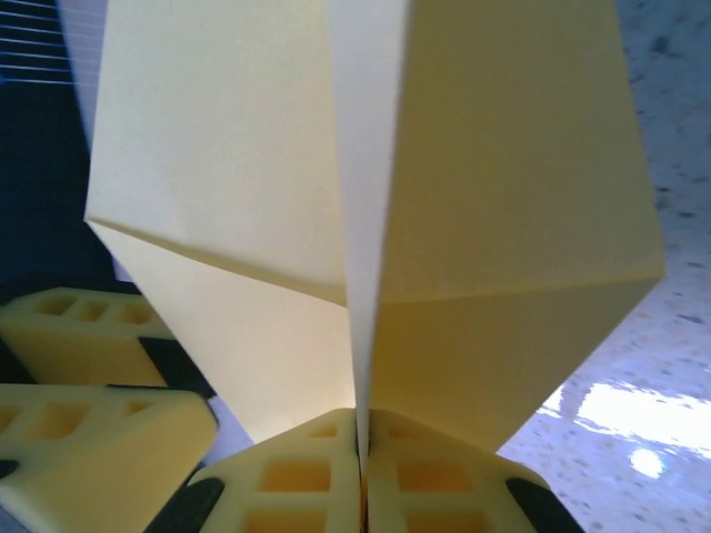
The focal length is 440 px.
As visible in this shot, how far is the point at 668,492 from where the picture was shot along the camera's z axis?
4.87 inches

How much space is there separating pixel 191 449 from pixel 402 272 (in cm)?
6.7

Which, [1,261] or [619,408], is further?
[1,261]

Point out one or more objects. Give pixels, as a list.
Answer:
- paper [222, 167]

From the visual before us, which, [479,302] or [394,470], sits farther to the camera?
[479,302]

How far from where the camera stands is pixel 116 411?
95mm

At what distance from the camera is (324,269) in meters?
0.09

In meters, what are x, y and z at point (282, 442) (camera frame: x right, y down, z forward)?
(-0.013, 0.029, 0.074)

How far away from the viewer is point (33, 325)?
0.382ft

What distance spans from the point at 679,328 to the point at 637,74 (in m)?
0.07

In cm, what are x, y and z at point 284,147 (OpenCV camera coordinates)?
(-1.5, -2.6, 9.3)

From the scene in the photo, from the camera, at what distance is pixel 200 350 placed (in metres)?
0.12

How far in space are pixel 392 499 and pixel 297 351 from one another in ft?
0.17

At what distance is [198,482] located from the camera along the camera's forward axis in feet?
0.20

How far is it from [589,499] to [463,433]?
0.07 meters

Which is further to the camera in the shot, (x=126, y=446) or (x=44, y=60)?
(x=44, y=60)

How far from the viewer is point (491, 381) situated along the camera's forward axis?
10.2 centimetres

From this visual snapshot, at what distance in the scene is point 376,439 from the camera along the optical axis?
7.5 cm
